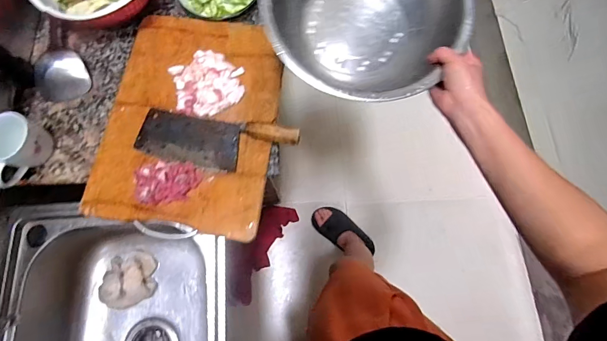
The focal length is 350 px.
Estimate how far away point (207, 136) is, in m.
0.583
